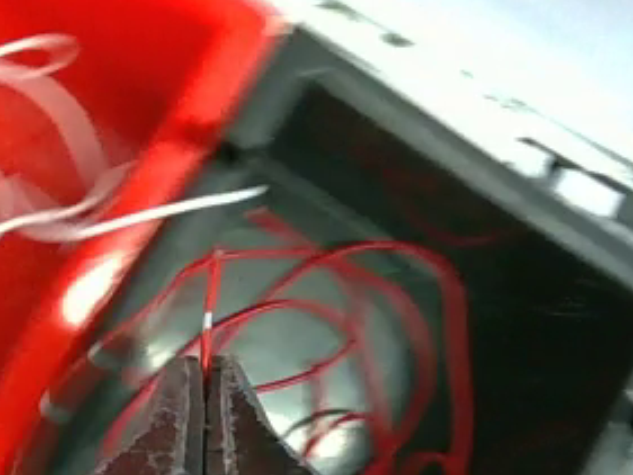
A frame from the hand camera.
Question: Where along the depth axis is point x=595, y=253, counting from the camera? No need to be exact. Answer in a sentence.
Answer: In camera coordinates, point x=595, y=253 has a depth of 21 cm.

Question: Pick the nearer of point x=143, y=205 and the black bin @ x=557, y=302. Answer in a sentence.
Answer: Between the black bin @ x=557, y=302 and point x=143, y=205, the nearer to the camera turns out to be point x=143, y=205.

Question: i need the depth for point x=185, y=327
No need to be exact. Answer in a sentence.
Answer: The distance between the lens and point x=185, y=327 is 26 cm.

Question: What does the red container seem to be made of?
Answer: Glossy plastic

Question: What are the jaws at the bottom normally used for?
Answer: Gripping and holding objects

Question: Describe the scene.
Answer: A gripper at the bottom of the view reaches over a dark container holding loops of thin red cable, with one strand between or just beyond its jaw tips. To the left is a bright red container with white strands, one of which hangs over its edge into the dark one. A white surface or object runs along the upper right, and parts of the picture are blurry.

